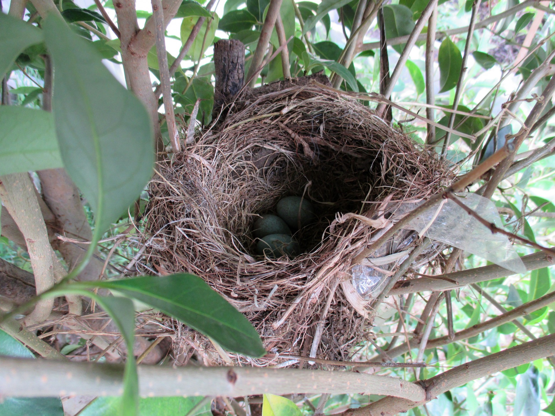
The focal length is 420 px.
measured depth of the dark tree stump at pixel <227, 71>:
11 inches
